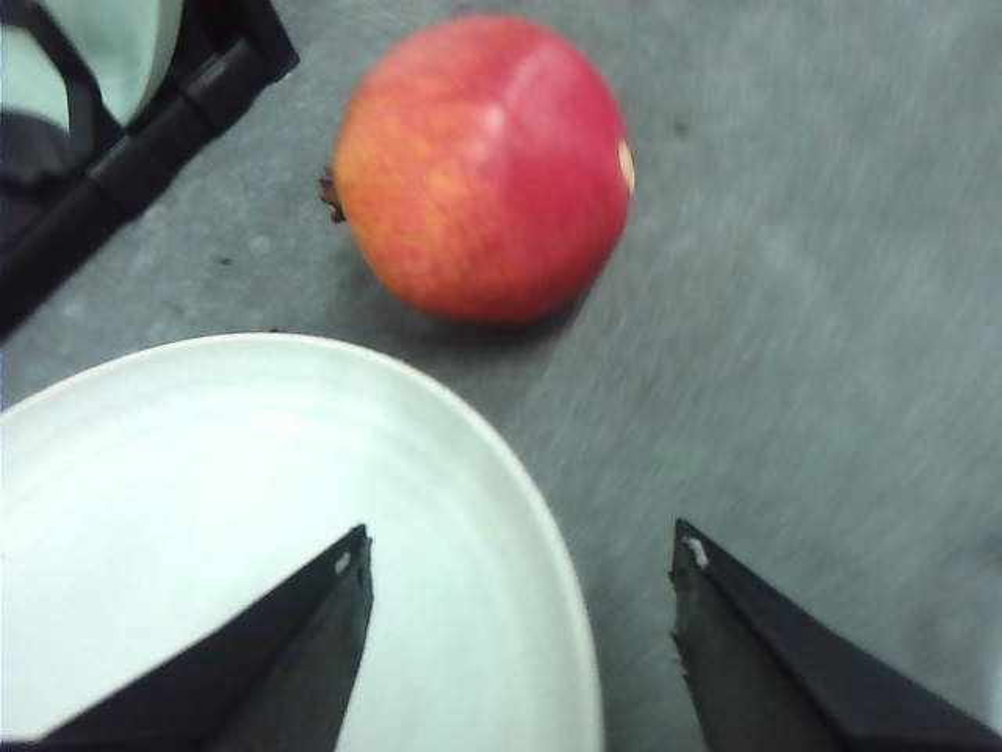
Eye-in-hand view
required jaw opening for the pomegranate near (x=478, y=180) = 0.078 m
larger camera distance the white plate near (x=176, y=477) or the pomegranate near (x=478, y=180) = the white plate
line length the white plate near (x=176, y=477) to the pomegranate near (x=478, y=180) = 0.124 m
